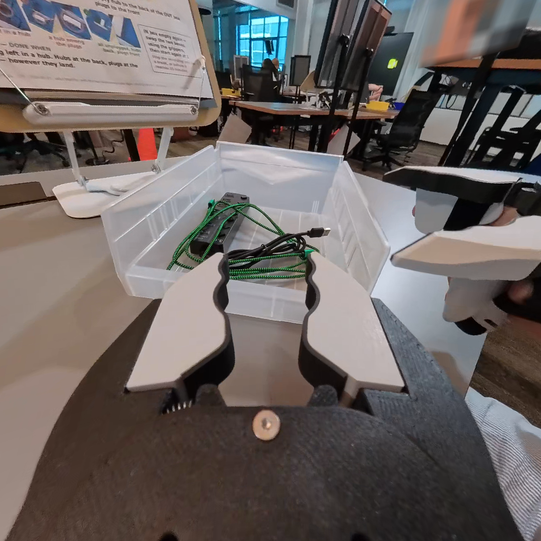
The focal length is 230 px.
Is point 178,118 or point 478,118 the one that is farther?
point 478,118

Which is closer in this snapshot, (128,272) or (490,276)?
(490,276)

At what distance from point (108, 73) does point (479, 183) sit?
429mm

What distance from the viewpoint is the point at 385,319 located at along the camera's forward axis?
0.269 feet

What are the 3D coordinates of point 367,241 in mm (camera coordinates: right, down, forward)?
(83, -25, 193)

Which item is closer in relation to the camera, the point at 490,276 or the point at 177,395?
the point at 177,395

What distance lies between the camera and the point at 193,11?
0.359 m

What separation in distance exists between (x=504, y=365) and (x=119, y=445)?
1.538 m

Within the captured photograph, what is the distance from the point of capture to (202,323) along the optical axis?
0.081 metres

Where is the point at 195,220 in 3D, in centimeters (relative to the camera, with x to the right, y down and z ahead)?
(-10.4, -7.0, 31.8)

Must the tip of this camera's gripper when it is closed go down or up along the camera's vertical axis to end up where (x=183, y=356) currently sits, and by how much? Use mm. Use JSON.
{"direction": "down", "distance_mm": 35}

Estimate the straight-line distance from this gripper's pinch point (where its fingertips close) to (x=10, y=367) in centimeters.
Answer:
21.6

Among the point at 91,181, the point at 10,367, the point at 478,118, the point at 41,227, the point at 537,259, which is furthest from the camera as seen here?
the point at 478,118

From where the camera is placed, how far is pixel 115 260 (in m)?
0.186

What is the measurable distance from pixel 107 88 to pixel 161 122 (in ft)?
0.228

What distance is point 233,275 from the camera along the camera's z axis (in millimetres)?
249

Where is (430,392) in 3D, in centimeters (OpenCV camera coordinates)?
(4.2, 3.2, 6.0)

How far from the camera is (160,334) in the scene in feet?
0.250

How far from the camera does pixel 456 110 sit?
14.893 feet

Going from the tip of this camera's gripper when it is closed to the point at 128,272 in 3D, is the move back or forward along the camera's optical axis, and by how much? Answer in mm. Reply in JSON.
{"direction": "forward", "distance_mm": 48}

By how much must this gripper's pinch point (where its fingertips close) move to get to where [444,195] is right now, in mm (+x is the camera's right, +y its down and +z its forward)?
(151, -56, 51)

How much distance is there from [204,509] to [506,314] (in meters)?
0.200

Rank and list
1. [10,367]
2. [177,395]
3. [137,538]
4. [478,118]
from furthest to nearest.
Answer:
[478,118], [10,367], [177,395], [137,538]

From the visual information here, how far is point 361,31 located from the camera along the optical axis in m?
1.036

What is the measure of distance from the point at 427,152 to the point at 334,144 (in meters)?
3.220

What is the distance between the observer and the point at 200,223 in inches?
11.99

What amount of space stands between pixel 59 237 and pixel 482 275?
435mm
